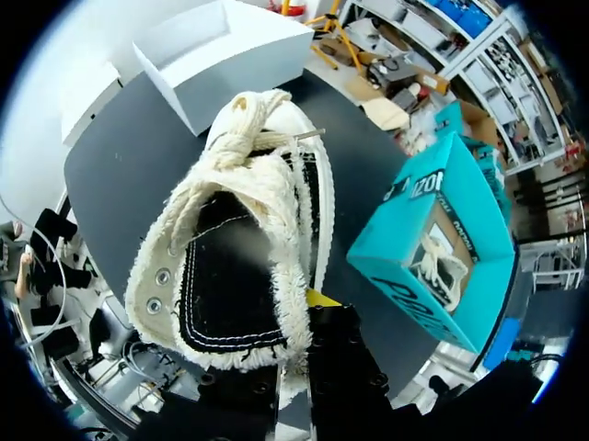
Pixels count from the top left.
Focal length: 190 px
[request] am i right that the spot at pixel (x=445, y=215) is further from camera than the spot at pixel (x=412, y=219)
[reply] Yes.
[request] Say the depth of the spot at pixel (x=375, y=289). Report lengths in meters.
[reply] ~0.334 m.
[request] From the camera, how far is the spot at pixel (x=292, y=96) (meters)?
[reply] ~0.370 m.
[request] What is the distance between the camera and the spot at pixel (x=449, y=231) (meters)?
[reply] ~0.382 m.
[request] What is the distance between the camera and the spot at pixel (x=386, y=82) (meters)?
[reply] ~1.078 m.
